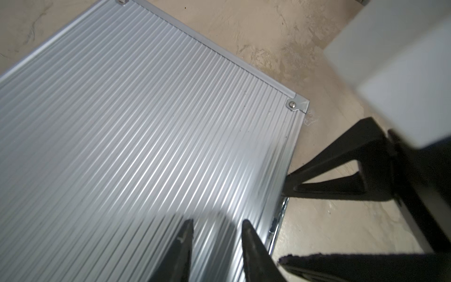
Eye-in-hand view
Is the ribbed silver case at (146, 122) to the gripper's left or to its right?
[a] right [b] left
Answer: [b]
Measured only along the gripper's pointing direction, how far away from the fingertips is the ribbed silver case at (146, 122)?
[a] 47 millimeters [b] 69 millimeters [c] 32 millimeters
Answer: [a]
Quick one: in the hand's frame, is the ribbed silver case at (146, 122) up or down from the tool line, and how far?
[a] up by 44 millimeters [b] down by 44 millimeters
Answer: [a]
